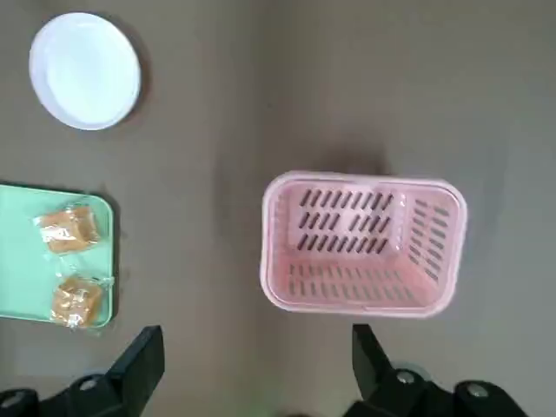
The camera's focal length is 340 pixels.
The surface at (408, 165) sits 0.59 m from the camera.
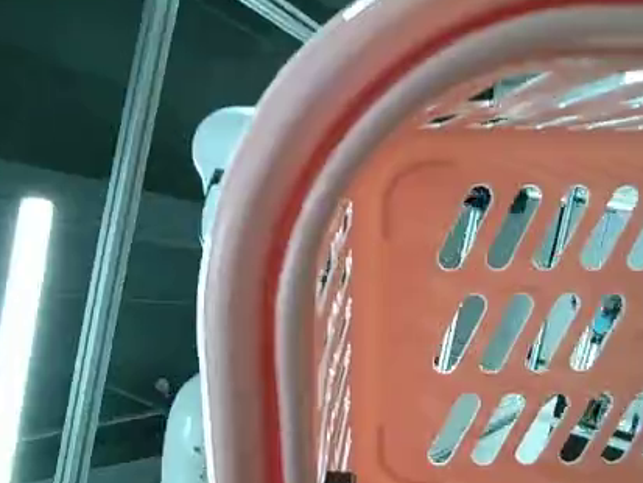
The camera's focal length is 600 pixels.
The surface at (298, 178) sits 0.08 m from the camera.
